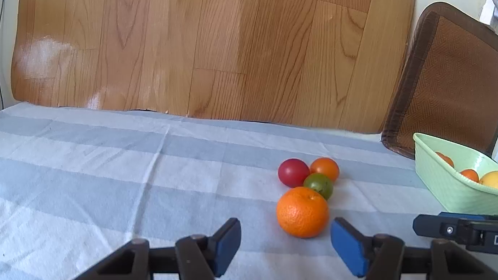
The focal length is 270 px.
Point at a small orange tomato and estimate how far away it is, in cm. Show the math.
Position in the image: (326, 166)
Opposite edges: (312, 162), (339, 173)
Size in pixels = √((339 - 312)² + (173 - 162)²) = 29 px
Actual size ≈ 3.1 cm
Depth = focal length × actual size / size in pixels = 270 × 3.1 / 29 = 28.9 cm
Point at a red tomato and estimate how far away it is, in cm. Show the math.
Position in the image: (294, 171)
Opposite edges: (285, 184), (301, 160)
Size in pixels = √((301 - 285)² + (184 - 160)²) = 29 px
Actual size ≈ 2.8 cm
Depth = focal length × actual size / size in pixels = 270 × 2.8 / 29 = 26.1 cm
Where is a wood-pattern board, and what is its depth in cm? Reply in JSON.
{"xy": [280, 18], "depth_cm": 37.8}
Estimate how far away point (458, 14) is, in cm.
38.0
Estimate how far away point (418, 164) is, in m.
0.37
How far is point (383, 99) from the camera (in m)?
0.47
